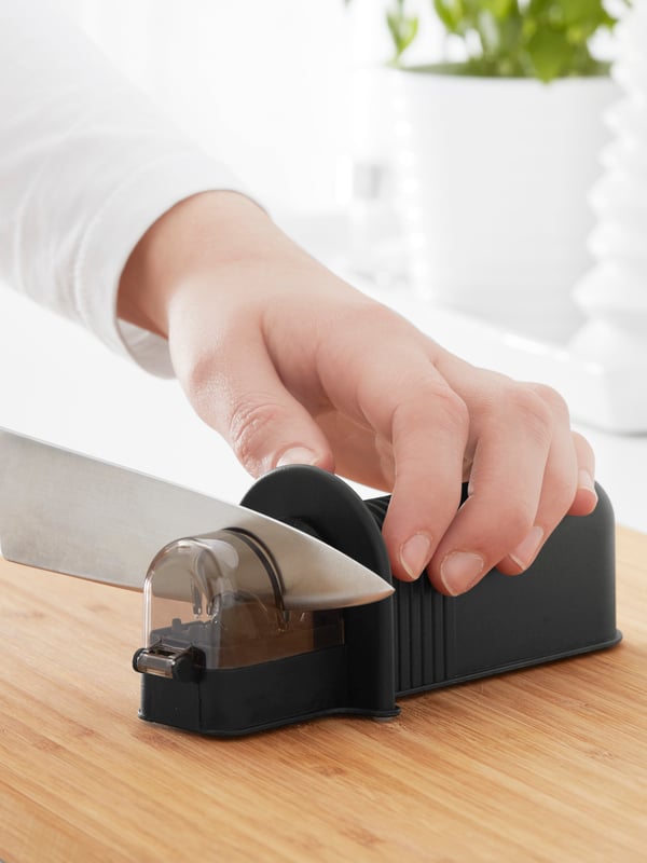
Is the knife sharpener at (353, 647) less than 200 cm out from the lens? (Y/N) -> Y
